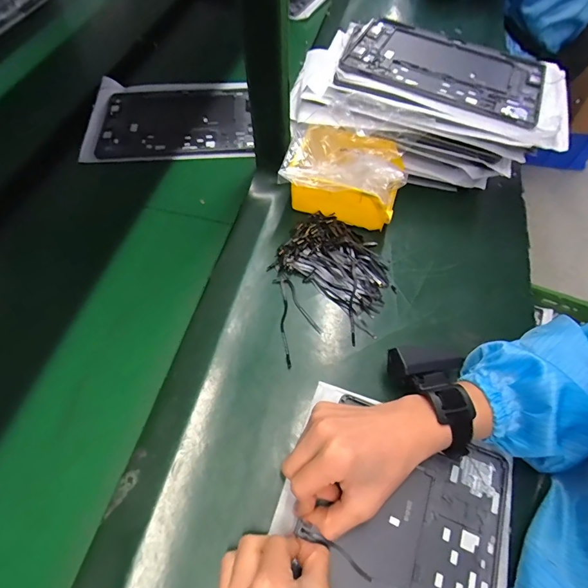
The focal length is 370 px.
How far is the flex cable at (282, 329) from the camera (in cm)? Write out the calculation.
Endpoints: (278, 278), (290, 368)
Physical size: about 10.5 cm
Size in pixels = sqrt((290 - 278)^2 + (368 - 278)^2) = 91 px
Depth = focal length * physical size / size in pixels = 370 * 10.5 / 91 = 42.7 cm
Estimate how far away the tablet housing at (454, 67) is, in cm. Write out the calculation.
Endpoints: (347, 44), (540, 100)
Physical size: about 27.0 cm
Size in pixels = sqrt((540 - 347)^2 + (100 - 44)^2) = 201 px
Depth = focal length * physical size / size in pixels = 370 * 27.0 / 201 = 49.7 cm
